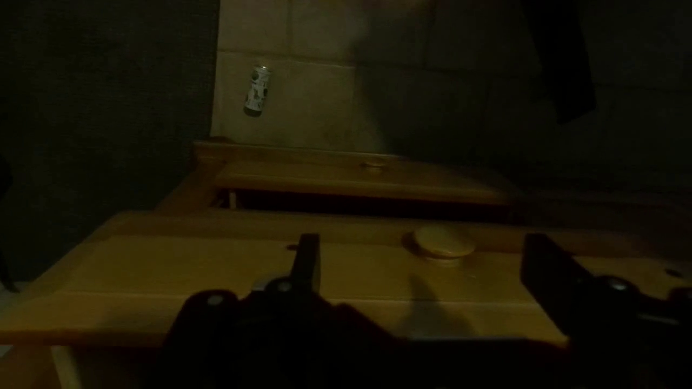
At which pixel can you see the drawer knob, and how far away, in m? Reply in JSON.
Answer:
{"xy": [443, 241], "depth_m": 0.281}

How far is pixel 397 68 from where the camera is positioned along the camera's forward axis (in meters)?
0.833

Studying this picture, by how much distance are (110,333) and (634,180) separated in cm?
109.1

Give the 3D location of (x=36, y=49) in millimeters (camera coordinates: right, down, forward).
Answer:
(-626, -296, 797)

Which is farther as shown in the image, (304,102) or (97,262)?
(304,102)

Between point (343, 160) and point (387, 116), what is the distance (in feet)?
0.601

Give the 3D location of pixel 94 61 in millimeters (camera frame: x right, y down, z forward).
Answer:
(-518, -277, 809)

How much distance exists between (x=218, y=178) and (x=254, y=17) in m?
0.366

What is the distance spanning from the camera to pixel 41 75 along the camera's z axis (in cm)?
81.6

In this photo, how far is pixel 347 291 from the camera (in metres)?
0.244

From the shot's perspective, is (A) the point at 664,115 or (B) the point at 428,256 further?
(A) the point at 664,115

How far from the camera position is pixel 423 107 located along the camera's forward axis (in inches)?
34.02

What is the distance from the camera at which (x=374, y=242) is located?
0.301 meters

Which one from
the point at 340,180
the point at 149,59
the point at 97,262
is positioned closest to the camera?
the point at 97,262

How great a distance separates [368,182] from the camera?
65.5cm

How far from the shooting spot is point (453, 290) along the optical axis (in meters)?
0.252

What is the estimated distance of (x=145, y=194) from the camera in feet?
3.018

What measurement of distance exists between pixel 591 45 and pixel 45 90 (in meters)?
1.142

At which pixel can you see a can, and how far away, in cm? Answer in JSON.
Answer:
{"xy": [257, 89], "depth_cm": 83.1}
